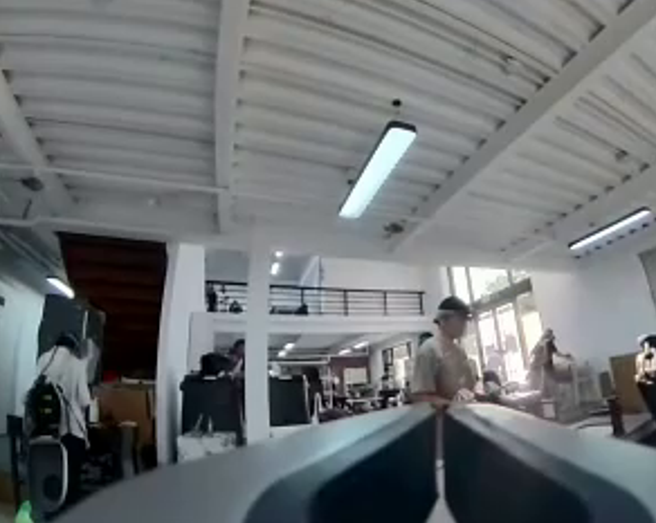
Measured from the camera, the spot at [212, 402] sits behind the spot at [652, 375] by 2.22 m.
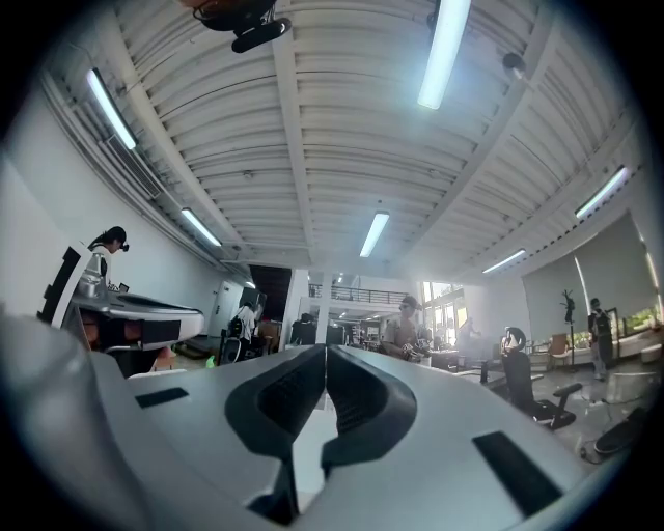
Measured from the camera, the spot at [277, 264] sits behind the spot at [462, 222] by 1.83 m.
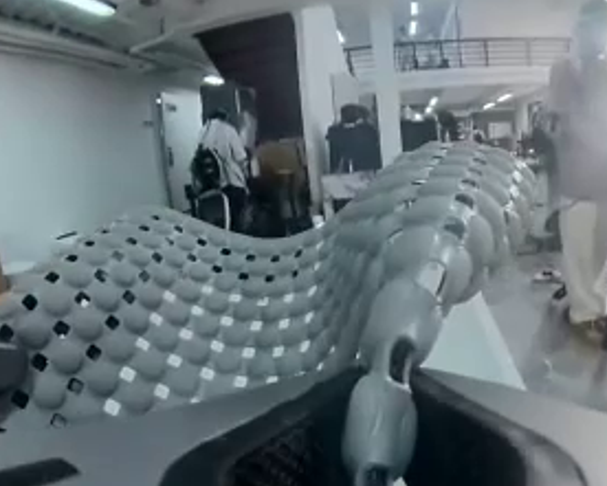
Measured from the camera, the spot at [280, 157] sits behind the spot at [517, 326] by 1.97 m.
